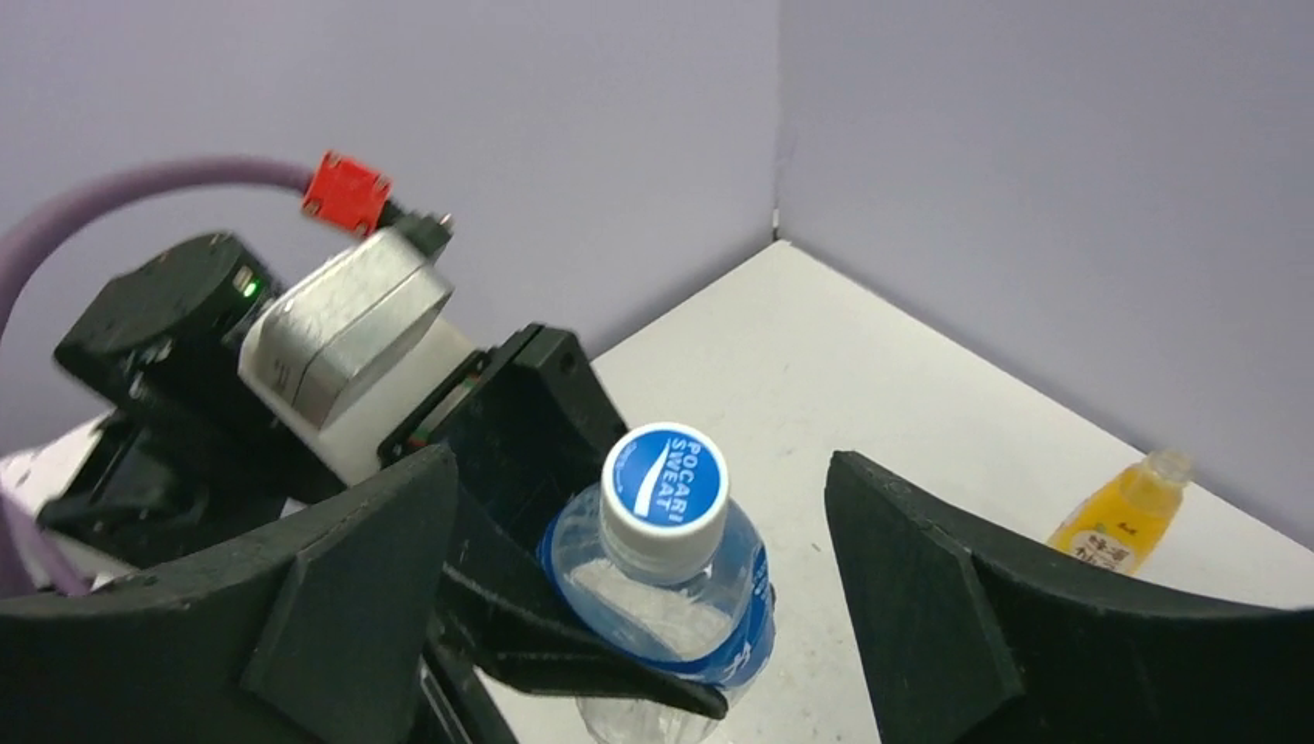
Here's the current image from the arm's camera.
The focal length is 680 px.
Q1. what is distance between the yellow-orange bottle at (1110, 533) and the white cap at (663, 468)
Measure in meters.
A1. 0.551 meters.

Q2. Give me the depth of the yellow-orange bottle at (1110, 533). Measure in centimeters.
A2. 54.4 centimeters.

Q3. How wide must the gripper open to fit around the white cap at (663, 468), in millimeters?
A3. 28 millimeters.

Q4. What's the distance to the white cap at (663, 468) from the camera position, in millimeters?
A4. 153 millimeters.

